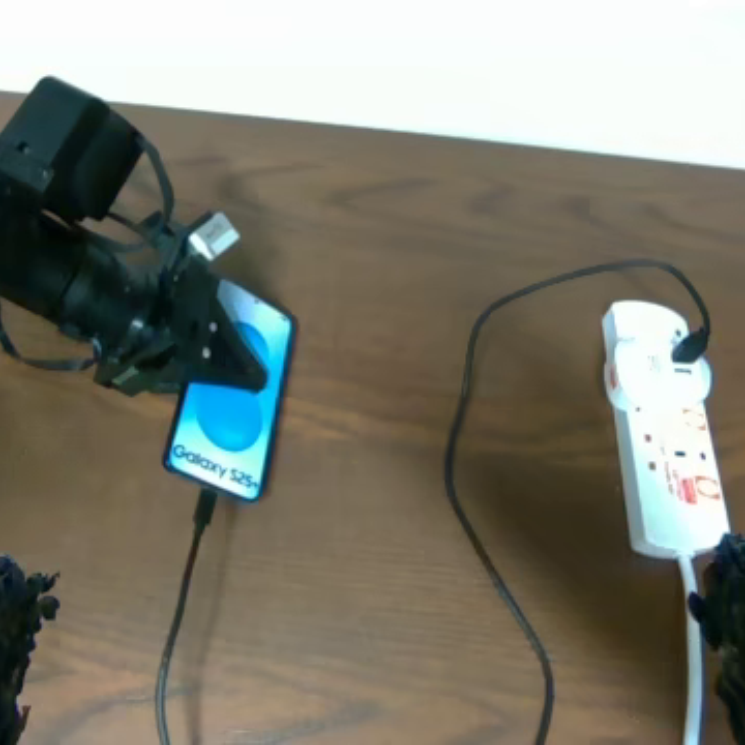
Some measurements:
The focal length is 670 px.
Operator: Estimate how far the phone sits to the left or right of the gripper tips.
A) left: 9.0 centimeters
B) right: 9.0 centimeters
Robot: A
Operator: In this image, how far are the gripper's fingertips from the charger at [654, 375]?
A) 44.9 centimeters
B) 63.1 centimeters
Robot: A
Operator: How far in front of the tool tip does the phone sit along the tool axis, ignoring sideways offset?
A) 34.1 centimeters
B) 81.1 centimeters
C) 125.2 centimeters
D) 52.6 centimeters
Robot: A
